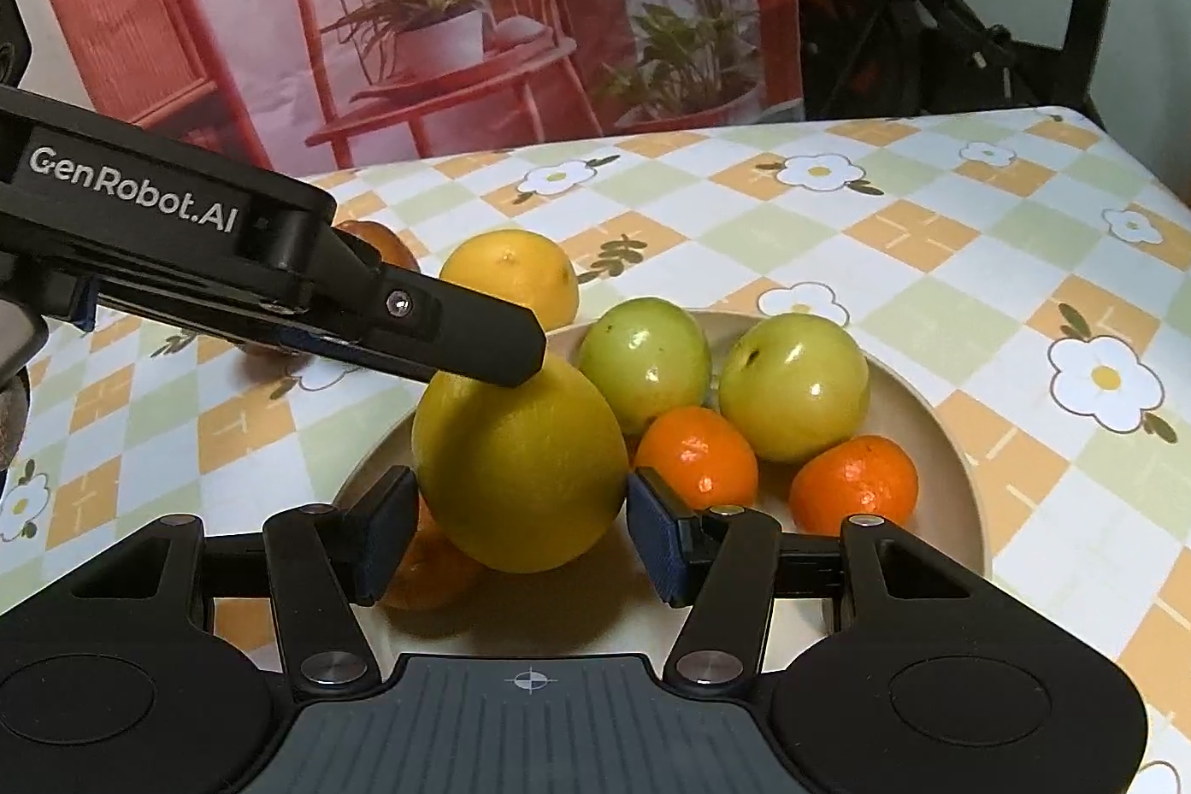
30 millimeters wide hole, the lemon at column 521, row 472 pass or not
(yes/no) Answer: no
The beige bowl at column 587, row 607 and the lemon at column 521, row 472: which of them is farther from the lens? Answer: That would be the beige bowl.
